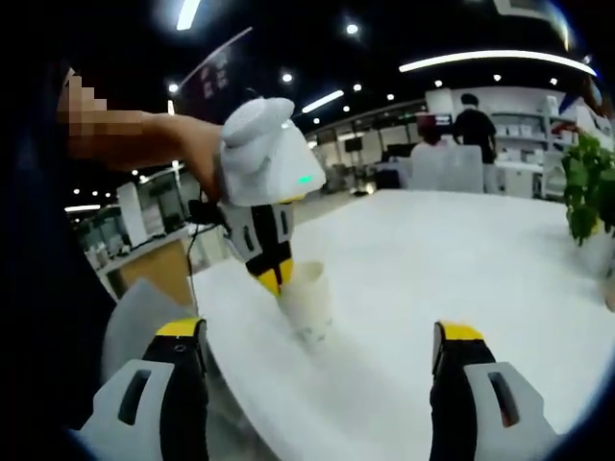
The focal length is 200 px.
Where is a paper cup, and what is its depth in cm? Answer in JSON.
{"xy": [304, 300], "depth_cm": 23.0}
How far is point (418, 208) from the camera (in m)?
0.776
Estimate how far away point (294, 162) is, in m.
0.126
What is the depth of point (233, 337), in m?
0.317
